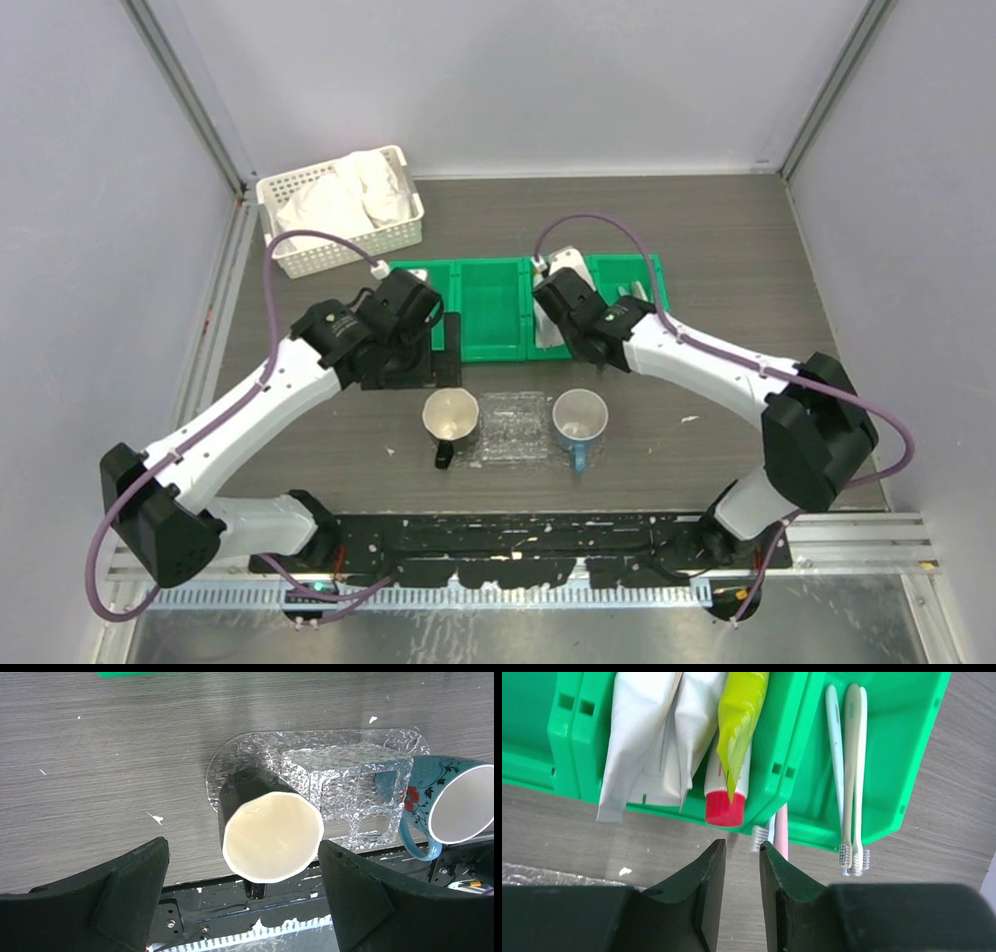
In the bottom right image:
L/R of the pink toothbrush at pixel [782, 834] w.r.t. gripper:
Right.
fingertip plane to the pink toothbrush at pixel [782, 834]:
30 millimetres.
